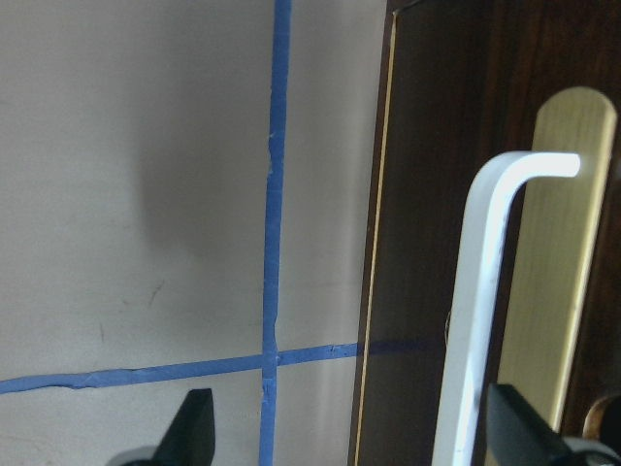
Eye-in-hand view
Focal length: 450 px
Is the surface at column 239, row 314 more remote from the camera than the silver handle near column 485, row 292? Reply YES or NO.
YES.
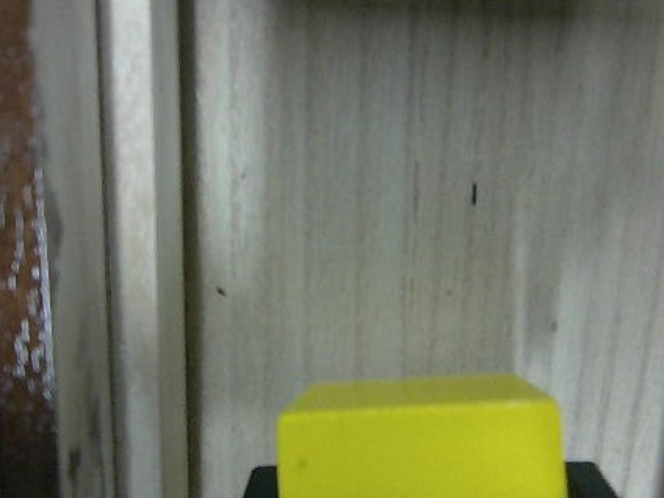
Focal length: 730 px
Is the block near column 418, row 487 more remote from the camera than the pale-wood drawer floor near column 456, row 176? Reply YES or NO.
NO.
